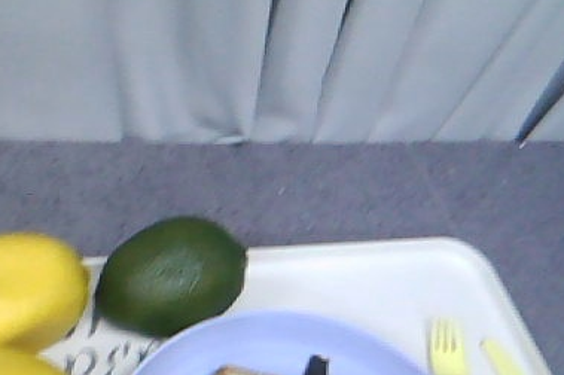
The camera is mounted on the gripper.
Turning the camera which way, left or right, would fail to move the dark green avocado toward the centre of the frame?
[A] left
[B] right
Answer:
[B] right
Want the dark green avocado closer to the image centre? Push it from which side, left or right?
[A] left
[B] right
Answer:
[A] left
